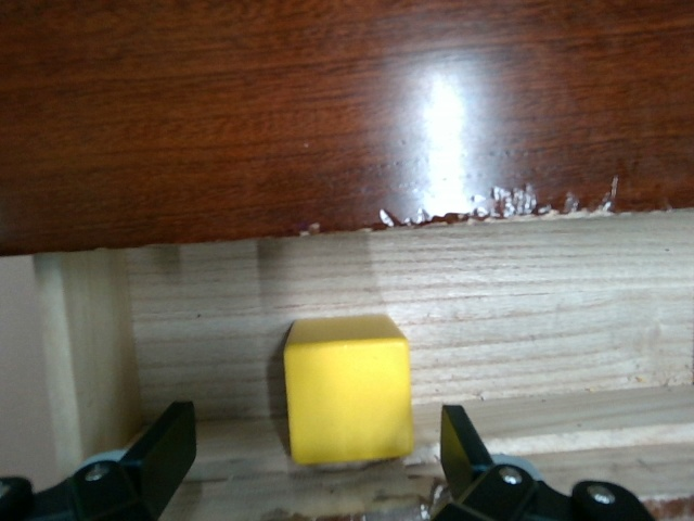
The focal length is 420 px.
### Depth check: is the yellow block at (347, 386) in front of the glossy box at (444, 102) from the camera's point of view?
No.

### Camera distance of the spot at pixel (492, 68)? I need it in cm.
12.5cm.

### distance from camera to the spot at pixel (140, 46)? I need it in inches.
About 4.7in from the camera.

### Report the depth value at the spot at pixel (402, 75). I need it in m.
Its depth is about 0.123m.

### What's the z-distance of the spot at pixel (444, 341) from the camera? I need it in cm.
22.0cm or so.

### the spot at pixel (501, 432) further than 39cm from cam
No.

